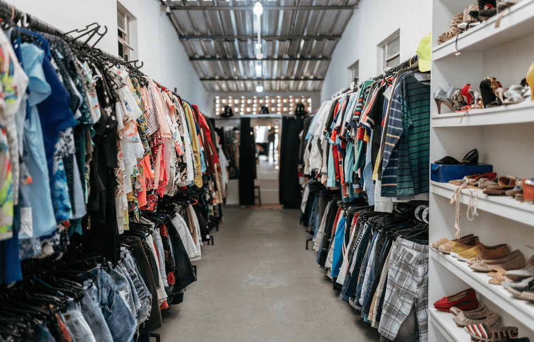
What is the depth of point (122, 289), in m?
2.018
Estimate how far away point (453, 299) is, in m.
2.102
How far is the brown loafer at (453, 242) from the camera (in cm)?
202.0
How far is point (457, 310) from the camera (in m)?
2.014
